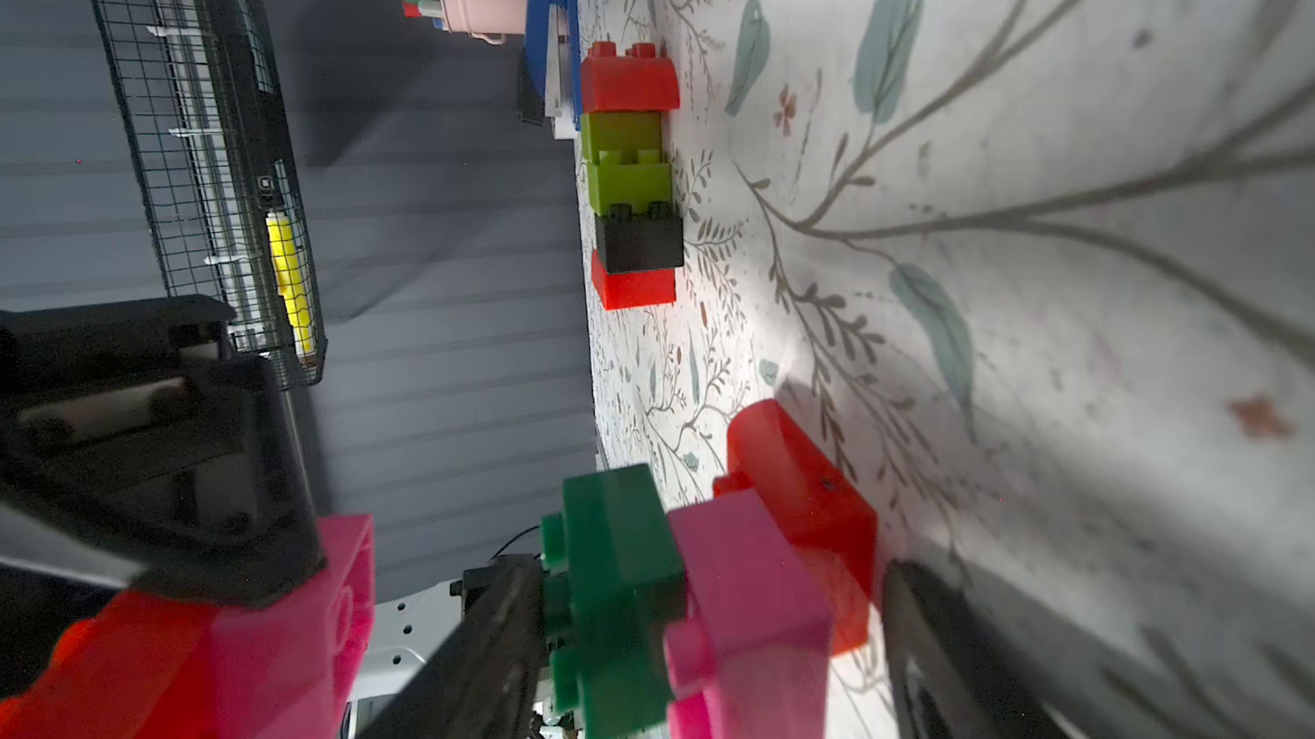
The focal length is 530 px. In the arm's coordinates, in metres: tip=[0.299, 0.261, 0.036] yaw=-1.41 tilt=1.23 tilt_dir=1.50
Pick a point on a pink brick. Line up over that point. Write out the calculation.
Pink brick: pixel (747, 648)
Going straight down, the gripper lands at: (724, 592)
Gap right in the image ~ 0.016 m
Gap up in the image ~ 0.005 m, ignoring height (the point only appears below the landing spot because of the viewpoint)
Image right, in the arm's axes = (cos(yaw), sin(yaw)) = (cos(-1.41), sin(-1.41)) = (0.160, -0.987)
Image up, in the arm's axes = (-sin(yaw), cos(yaw)) = (0.987, 0.160)
Move = gap right * image right + gap up * image up = 0.016 * (0.160, -0.987) + 0.005 * (0.987, 0.160) = (0.007, -0.015) m
New position = tip + move = (0.299, 0.261) + (0.007, -0.015) = (0.306, 0.246) m
Length of the move = sqrt(0.007**2 + (-0.015)**2) = 0.017 m
Lined up before the move (within 0.02 m)? 0.017 < 0.02, so yes
